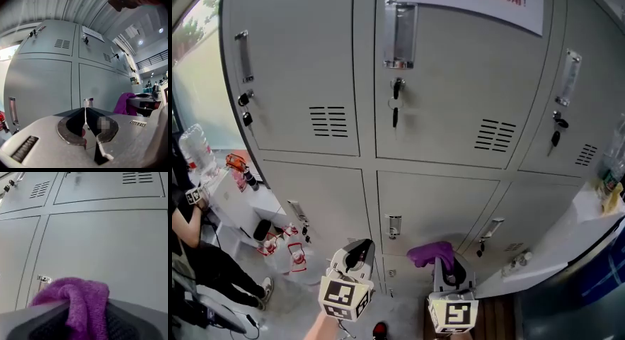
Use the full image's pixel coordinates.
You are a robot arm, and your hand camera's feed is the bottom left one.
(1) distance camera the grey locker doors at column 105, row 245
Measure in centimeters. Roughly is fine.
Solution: about 21cm
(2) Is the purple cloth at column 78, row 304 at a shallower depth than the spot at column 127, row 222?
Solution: yes
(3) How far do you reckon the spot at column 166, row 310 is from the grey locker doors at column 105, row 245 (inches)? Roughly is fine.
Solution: about 5in
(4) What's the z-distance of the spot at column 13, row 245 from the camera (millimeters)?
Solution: about 301mm
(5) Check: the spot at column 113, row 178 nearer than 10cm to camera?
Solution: no
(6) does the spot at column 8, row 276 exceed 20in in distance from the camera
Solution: no
